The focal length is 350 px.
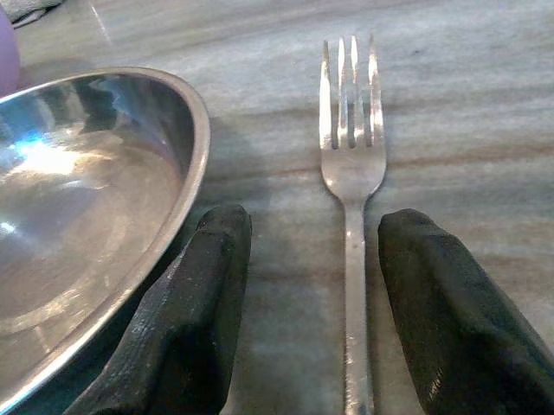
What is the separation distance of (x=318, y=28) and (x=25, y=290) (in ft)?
0.641

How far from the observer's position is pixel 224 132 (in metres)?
0.154

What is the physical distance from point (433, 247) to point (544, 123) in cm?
7.6

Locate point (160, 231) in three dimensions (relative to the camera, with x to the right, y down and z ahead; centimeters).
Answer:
(-2.9, 0.8, 8.6)

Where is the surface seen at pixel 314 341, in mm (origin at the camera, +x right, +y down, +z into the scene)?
(9, 34, 85)

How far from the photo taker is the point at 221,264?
7.4 cm

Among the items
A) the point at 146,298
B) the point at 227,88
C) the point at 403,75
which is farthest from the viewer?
the point at 227,88

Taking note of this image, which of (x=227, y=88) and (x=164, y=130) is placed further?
(x=227, y=88)

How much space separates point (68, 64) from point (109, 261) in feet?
0.712

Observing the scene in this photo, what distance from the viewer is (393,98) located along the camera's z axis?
0.144 m

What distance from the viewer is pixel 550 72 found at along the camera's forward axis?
0.134 m

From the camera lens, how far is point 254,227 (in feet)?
0.375

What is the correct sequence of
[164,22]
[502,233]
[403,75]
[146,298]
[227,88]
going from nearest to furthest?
[146,298] → [502,233] → [403,75] → [227,88] → [164,22]

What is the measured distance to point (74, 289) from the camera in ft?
0.381

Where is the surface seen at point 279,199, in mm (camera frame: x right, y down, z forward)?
(0, -1, 120)

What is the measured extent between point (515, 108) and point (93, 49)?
0.291m

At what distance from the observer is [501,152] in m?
0.113

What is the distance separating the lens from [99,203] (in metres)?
0.141

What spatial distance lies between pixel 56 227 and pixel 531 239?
160 mm

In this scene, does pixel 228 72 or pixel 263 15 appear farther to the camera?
pixel 263 15

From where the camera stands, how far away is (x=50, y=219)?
139 millimetres
